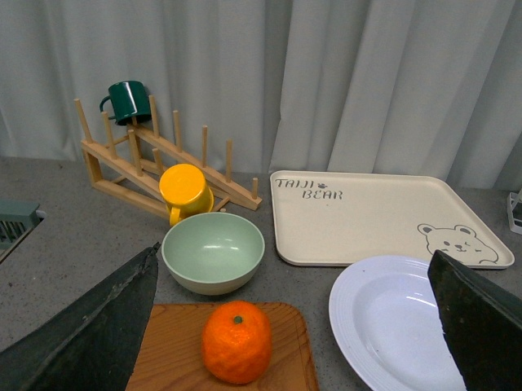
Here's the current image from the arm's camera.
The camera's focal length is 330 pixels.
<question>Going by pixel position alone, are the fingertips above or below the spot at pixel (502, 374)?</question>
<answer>Above.</answer>
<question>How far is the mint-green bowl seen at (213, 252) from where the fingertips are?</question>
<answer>40.0 cm.</answer>
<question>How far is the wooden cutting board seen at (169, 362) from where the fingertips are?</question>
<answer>30.8 cm.</answer>
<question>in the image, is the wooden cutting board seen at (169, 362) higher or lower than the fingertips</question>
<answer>Lower.</answer>
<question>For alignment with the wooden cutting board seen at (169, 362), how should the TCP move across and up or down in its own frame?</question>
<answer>Left: 10.8 cm, down: 25.6 cm.</answer>
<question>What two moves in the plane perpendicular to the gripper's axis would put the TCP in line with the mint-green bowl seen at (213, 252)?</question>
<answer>Left: 8.1 cm, down: 24.4 cm.</answer>
